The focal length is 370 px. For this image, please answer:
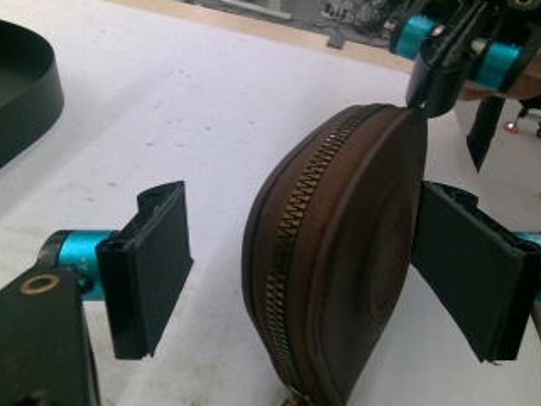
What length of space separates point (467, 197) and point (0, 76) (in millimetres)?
297

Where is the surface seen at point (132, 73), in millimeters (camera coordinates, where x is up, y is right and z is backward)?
(105, -111, -293)

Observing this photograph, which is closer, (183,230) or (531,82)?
(183,230)

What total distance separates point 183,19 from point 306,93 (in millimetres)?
188

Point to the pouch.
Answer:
(342, 254)

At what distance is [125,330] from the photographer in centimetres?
7.6

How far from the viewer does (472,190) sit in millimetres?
253

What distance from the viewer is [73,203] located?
0.601 feet

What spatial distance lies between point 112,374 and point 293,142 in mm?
180

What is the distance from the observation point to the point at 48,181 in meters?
0.19

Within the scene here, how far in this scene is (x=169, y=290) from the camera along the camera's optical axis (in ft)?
0.30

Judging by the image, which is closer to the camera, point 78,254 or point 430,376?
point 78,254

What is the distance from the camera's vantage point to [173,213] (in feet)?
0.30

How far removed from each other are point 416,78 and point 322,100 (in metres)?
0.19

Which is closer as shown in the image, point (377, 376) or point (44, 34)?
point (377, 376)

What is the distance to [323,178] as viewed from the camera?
97 mm

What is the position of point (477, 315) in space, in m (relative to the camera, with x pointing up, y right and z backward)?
(-0.025, 0.045, -0.080)

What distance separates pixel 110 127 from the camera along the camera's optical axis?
23.5 cm
